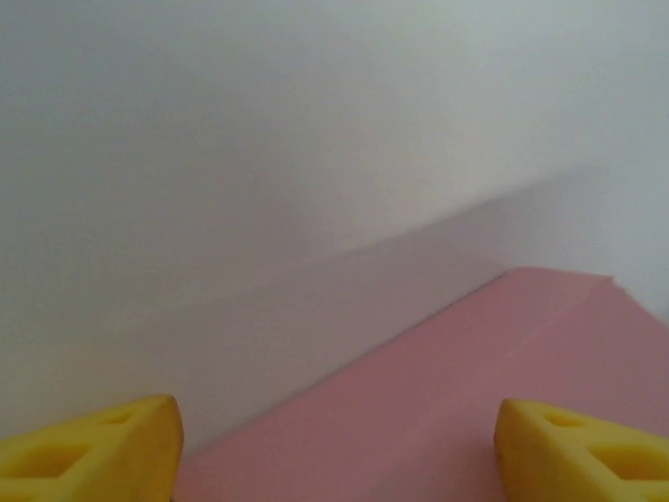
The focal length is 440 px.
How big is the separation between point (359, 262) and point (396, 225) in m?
0.019

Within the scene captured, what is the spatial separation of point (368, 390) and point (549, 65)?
6.37 inches

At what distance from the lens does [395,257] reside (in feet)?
0.489

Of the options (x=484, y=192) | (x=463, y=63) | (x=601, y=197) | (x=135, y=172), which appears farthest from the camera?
(x=601, y=197)

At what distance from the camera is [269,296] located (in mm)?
119

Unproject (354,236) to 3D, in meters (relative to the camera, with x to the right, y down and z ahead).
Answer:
(0.006, -0.004, 0.135)

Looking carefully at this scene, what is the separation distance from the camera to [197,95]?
9.7cm

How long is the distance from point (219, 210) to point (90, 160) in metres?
0.029

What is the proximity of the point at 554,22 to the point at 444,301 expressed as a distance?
0.129 metres

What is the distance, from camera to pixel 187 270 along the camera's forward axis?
10.3 centimetres

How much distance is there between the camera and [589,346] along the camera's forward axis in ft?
0.410

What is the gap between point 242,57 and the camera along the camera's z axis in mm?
101

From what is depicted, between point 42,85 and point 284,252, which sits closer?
point 42,85

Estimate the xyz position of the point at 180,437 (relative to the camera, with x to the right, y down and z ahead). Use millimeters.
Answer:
(-33, 41, 95)

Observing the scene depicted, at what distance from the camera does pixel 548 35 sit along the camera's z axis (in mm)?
186

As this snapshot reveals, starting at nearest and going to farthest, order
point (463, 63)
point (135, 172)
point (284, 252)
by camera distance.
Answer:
point (135, 172)
point (284, 252)
point (463, 63)

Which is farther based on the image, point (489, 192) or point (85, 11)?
point (489, 192)

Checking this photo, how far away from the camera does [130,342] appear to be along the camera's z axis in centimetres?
9.7

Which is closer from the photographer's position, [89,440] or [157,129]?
[89,440]

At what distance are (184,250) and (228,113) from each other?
0.109 ft

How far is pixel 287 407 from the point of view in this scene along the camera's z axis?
12.6 cm

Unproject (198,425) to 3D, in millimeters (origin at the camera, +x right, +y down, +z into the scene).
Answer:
(-35, 45, 112)

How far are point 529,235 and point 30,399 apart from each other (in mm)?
200
